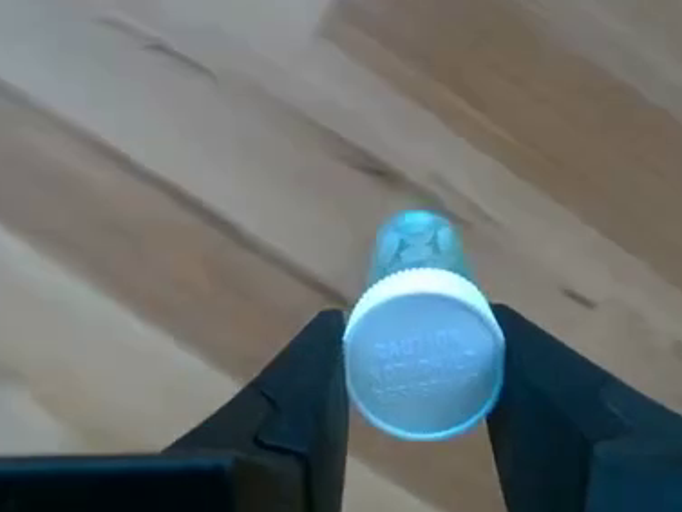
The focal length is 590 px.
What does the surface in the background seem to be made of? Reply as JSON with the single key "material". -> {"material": "wood"}
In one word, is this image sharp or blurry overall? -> Blurry
Compute the depth of the small blue-green medicine bottle seen at (422, 341) in camera coordinates. Use a full sentence. -> The camera depth at the small blue-green medicine bottle seen at (422, 341) is 8.9 cm.
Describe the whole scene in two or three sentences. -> A dark two-fingered gripper holds a small translucent blue-green bottle with a ridged white cap, seen from above. The cap has raised lettering on its top. Behind it is a wood-grain surface in light and medium brown tones, with boards running diagonally.
